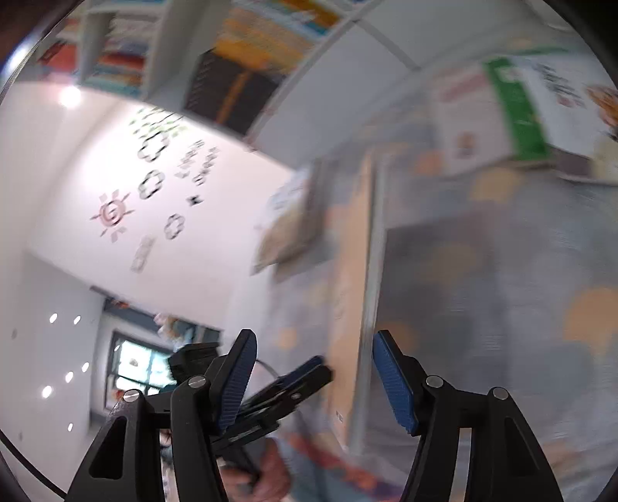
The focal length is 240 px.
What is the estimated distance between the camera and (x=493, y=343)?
12.4 centimetres

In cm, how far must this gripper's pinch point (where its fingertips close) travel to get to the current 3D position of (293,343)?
21.4

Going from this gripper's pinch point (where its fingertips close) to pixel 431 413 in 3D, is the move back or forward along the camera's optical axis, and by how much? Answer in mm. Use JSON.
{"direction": "back", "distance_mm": 70}

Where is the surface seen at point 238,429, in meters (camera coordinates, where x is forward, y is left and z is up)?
(0.154, 0.058, -0.124)

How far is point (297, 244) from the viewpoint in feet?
1.233

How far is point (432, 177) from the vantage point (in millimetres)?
220

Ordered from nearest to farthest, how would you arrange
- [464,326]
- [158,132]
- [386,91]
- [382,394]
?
[464,326] → [382,394] → [386,91] → [158,132]

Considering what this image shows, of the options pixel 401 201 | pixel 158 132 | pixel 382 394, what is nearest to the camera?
pixel 382 394

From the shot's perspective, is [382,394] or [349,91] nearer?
[382,394]

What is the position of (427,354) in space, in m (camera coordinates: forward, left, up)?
(0.166, -0.093, -0.064)

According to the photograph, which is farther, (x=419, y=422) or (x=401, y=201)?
(x=401, y=201)

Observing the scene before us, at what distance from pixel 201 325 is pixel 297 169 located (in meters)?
1.248

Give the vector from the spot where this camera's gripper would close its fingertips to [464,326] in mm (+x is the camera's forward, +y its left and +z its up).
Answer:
(19, -113, -2)

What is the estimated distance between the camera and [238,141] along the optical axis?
620 millimetres

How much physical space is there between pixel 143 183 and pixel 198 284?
0.894 m

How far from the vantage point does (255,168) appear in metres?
1.924

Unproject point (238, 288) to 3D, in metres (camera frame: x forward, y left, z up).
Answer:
(0.683, 0.218, -0.043)

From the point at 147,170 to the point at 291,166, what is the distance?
4.758 ft

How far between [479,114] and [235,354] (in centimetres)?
31.6

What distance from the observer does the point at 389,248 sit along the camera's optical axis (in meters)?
0.244

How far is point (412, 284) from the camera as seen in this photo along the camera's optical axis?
0.204 metres

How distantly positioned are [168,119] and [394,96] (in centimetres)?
209.5

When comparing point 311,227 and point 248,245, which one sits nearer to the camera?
point 311,227

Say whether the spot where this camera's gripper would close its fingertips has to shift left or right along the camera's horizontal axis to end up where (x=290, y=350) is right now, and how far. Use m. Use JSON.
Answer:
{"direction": "left", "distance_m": 0.033}

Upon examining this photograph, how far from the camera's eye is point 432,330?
17.1 cm

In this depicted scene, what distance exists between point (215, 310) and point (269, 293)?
1.228 metres

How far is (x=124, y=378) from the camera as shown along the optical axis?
9.438 ft
